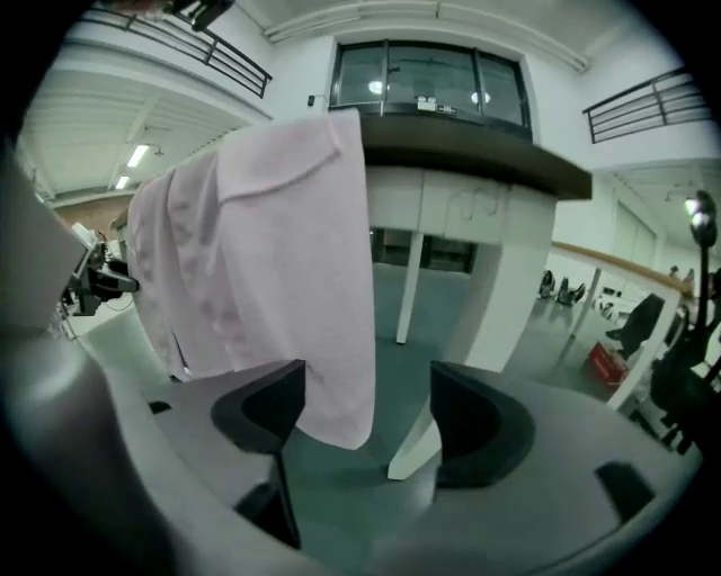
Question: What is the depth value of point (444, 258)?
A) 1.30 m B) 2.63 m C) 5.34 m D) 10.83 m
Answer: B

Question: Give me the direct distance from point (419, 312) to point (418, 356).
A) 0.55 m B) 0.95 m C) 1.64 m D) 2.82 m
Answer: A

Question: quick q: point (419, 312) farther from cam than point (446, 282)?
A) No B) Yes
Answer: A

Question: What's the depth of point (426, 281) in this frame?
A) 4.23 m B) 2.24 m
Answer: B

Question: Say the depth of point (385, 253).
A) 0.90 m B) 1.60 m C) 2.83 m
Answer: C

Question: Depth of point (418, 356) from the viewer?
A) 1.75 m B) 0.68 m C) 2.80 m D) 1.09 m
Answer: D

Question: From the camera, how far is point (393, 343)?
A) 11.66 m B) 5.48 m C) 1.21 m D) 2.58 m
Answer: C

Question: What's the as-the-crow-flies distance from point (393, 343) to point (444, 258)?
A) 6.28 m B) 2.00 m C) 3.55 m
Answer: B

